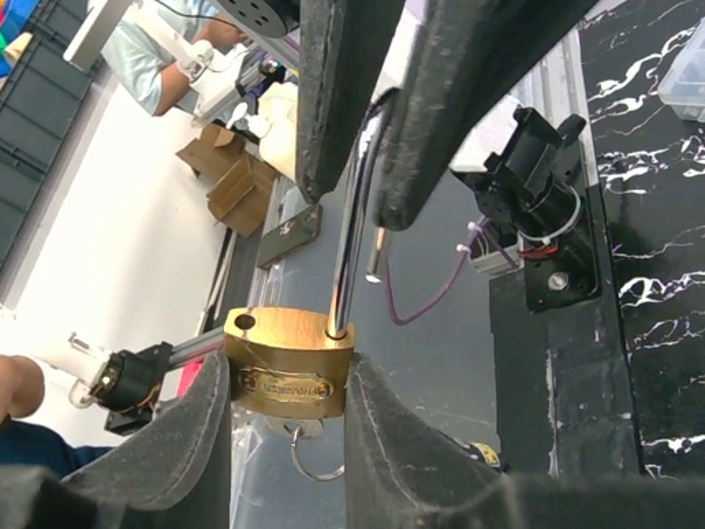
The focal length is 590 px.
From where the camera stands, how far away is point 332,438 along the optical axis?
700 millimetres

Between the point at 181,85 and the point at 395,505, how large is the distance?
156.5 centimetres

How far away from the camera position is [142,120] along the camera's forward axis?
8.852ft

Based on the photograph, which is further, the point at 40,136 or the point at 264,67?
the point at 40,136

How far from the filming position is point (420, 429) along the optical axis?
93mm

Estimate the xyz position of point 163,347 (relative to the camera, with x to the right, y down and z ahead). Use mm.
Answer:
(-350, 154, 1062)

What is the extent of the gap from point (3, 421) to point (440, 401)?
713 millimetres

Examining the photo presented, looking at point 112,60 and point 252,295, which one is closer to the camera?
point 252,295

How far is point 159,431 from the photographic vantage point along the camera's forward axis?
0.089 meters

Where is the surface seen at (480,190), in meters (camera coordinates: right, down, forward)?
(0.113, -0.066, 0.547)

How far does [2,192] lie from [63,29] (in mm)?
862

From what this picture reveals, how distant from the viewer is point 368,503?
3.28 inches

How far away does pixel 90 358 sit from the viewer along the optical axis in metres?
0.979

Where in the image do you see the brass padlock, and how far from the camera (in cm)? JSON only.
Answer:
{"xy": [287, 361], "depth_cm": 13.5}

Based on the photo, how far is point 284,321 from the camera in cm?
13.7

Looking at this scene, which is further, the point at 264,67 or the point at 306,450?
the point at 264,67

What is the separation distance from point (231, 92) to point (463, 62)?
1.389 metres

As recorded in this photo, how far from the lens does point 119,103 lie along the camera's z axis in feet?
8.646
